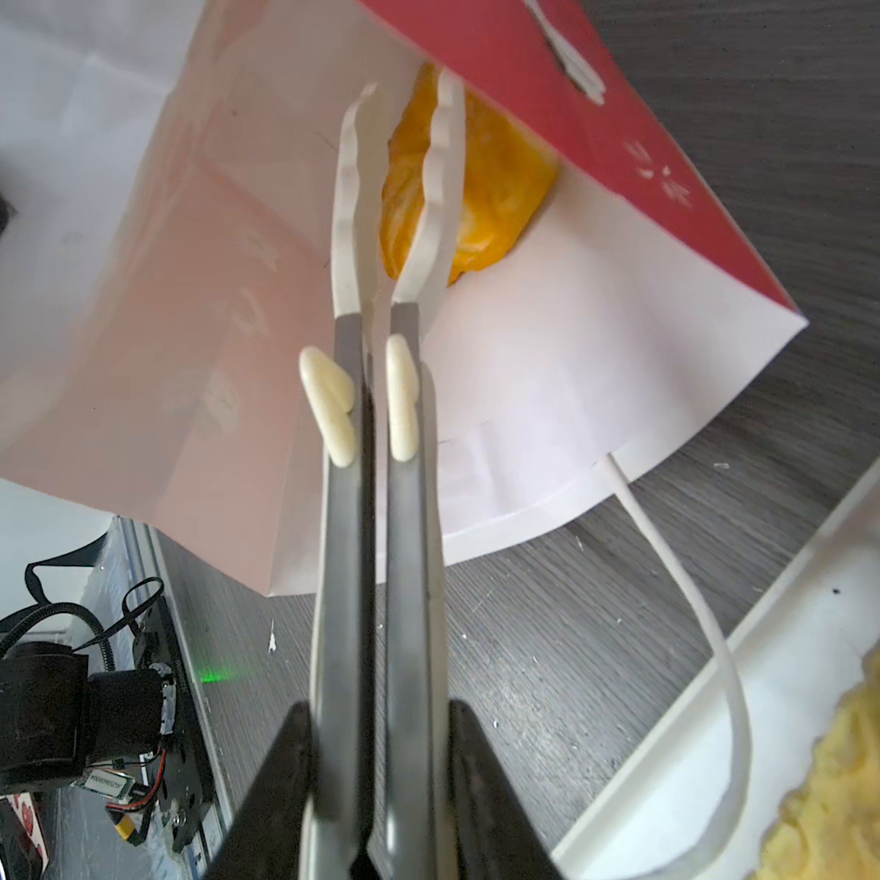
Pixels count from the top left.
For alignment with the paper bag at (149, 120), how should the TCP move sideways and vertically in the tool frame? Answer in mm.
left 54, up 100
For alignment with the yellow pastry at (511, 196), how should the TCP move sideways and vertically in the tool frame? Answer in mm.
right 58, up 82
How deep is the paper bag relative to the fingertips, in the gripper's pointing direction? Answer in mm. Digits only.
79
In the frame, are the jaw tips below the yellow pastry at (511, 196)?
yes
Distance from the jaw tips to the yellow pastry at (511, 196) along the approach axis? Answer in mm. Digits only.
170
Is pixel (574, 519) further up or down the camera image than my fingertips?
up
